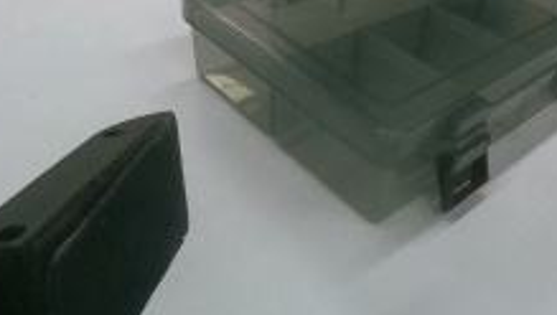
Which has the larger depth value, the spot at (x=24, y=105) or the spot at (x=29, y=196)? Answer: spot at (x=24, y=105)
I need the actual distance from the spot at (x=29, y=196) to the spot at (x=436, y=204), not the on-screen one. I need it in centimeters. Leave out the unit. Answer: 17.1
the spot at (x=436, y=204) further from lens than the spot at (x=24, y=41)
True or false? Answer: false
Which one is farther, camera-wise: the spot at (x=143, y=100) or the spot at (x=431, y=179)? Answer: spot at (x=143, y=100)
Measure how far the spot at (x=24, y=41) and the spot at (x=438, y=280) are from each other. I need it in centimeters. Leave out the unit. Answer: 23.6
So is the spot at (x=438, y=280) further from the camera than 8.3 centimeters, would you say? True or false? Answer: true
Straight-line distance, the spot at (x=24, y=105) to the spot at (x=143, y=100) (centimeters)? Leave out the unit. Answer: 4.9
